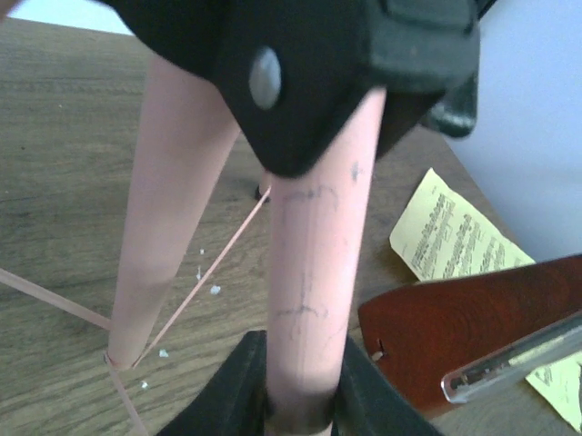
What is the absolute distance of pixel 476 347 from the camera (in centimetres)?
24.4

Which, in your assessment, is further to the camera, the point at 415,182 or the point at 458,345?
the point at 415,182

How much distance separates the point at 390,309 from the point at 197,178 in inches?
10.70

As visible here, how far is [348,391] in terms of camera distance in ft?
0.23

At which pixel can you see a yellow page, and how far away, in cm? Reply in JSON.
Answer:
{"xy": [454, 241], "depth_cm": 47.5}

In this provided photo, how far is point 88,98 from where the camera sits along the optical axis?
0.34m

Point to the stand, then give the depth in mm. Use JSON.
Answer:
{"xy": [315, 300], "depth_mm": 61}

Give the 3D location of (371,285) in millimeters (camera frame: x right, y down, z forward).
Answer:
(80, 68, 373)

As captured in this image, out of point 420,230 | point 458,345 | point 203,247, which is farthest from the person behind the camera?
point 420,230

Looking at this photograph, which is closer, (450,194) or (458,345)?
(458,345)

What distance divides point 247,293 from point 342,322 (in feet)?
0.82

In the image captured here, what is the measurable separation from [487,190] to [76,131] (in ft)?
2.05

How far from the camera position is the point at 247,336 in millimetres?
86

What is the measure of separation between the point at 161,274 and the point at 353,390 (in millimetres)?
70

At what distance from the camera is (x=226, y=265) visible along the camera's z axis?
1.027 feet

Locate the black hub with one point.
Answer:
(300, 82)

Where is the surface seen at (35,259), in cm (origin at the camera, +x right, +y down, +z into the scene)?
(-18.4, 2.7, 25.0)

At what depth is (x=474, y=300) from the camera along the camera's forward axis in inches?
9.87

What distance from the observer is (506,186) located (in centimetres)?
60.4

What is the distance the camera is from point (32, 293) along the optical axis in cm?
23.8
